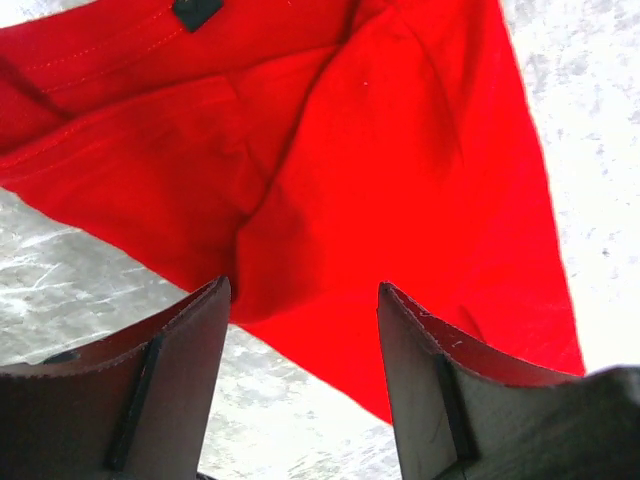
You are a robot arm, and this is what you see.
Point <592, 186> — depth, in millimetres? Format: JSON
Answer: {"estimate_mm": 312}
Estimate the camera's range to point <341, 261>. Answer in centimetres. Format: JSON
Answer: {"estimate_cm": 23.7}
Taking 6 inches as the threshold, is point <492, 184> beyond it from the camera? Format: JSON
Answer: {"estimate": true}
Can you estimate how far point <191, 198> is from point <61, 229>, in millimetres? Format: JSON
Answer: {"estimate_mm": 58}
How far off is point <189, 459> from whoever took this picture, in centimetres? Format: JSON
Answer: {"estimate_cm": 10.6}
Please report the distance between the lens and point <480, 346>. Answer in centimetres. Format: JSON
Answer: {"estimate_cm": 8.6}
